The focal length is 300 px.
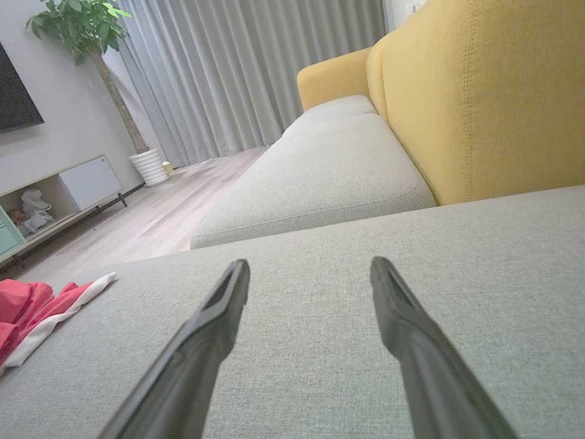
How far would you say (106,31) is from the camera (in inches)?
115.22

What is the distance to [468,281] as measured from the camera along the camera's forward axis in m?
0.248

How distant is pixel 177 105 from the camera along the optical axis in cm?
388.8

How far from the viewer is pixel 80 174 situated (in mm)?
2483

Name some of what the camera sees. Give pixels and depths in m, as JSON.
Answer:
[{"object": "low cabinet", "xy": [7, 225], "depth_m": 1.902}, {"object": "potted plant", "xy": [83, 24], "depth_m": 2.812}]

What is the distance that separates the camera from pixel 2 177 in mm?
2203

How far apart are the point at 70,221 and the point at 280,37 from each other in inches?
108.20

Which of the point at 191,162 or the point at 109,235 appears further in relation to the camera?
the point at 191,162

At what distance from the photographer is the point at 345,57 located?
8.568 ft

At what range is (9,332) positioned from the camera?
34.1 centimetres

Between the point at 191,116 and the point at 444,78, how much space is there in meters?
3.900

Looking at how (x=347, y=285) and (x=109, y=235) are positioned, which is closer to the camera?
(x=347, y=285)

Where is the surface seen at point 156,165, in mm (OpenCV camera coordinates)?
(-1528, -602, 3493)

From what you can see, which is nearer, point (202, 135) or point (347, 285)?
point (347, 285)

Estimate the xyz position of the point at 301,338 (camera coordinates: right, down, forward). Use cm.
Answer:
(0.7, 10.0, 24.3)

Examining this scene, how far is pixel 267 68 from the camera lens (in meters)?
3.560

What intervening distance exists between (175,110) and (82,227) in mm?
1922

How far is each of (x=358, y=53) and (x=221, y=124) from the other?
196.5cm
